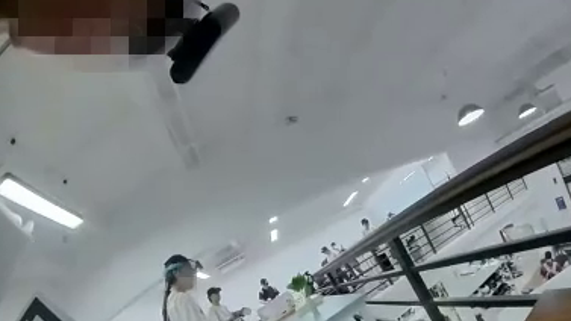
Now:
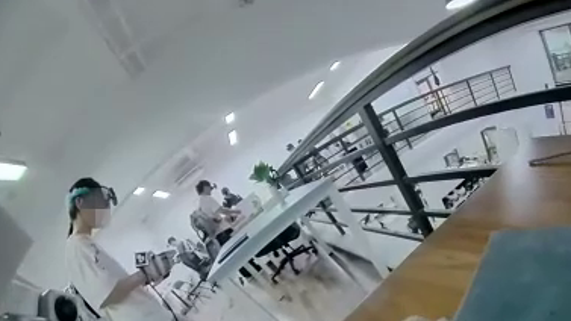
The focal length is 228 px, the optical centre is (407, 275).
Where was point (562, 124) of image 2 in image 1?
out of view
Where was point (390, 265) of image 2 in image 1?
out of view
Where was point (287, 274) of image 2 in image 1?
out of view
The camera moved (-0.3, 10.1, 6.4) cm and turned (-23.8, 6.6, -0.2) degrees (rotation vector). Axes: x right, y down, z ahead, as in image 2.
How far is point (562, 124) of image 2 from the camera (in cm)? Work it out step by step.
Match in image 1: out of view, so can't triangulate
Depth ≈ 440.6 cm
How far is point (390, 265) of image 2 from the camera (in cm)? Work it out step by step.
Match in image 1: out of view, so can't triangulate
Depth ≈ 148.0 cm
